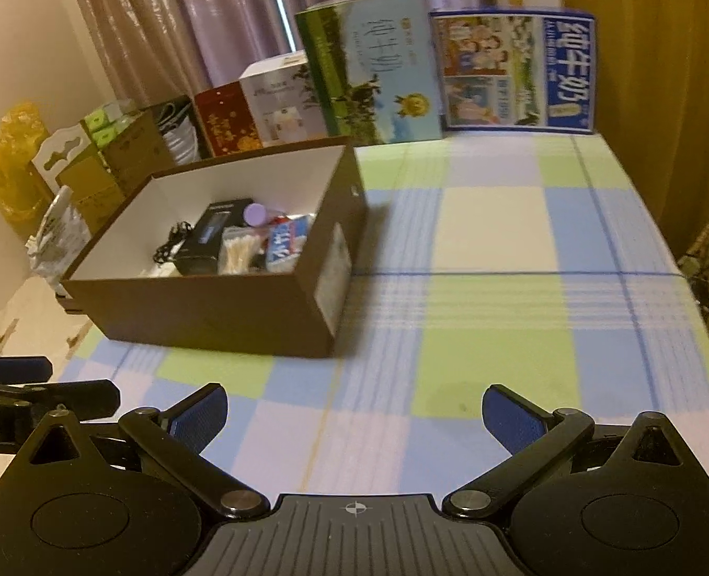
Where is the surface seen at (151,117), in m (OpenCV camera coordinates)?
(-0.802, -0.674, 1.293)

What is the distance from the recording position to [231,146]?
0.721 meters

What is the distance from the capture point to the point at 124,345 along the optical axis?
1.479 feet

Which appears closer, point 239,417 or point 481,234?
point 239,417

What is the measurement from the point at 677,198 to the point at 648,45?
0.399 meters

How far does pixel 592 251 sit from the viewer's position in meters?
0.393

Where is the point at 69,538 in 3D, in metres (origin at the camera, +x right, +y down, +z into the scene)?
(-0.042, 0.037, 0.037)

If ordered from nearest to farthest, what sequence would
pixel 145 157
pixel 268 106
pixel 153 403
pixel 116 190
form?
pixel 153 403 < pixel 268 106 < pixel 116 190 < pixel 145 157

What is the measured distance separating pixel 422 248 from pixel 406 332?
12.5cm

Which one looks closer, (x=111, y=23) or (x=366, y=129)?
(x=366, y=129)

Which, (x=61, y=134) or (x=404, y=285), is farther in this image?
(x=61, y=134)

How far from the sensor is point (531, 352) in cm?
33.0

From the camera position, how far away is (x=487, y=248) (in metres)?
0.437

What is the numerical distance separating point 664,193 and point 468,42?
609 millimetres

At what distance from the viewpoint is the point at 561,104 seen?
21.77 inches

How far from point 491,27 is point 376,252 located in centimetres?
42.5

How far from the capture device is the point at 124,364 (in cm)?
42.5

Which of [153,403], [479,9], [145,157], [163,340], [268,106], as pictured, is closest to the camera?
[153,403]

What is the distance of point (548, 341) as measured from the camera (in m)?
0.333

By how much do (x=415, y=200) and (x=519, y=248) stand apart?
16.8cm

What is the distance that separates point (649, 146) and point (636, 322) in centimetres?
59.4

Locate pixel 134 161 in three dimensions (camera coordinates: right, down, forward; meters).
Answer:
(-0.784, -0.450, 1.182)

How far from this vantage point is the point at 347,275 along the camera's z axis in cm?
42.8
